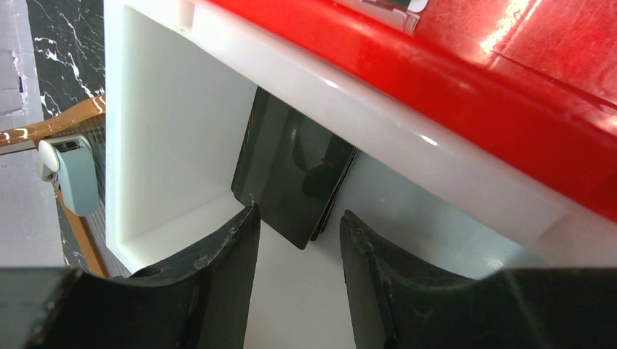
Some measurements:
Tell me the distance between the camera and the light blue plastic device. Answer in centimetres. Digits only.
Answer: 25.1
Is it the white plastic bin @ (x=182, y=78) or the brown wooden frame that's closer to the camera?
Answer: white plastic bin
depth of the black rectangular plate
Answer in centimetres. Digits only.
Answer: 16.0
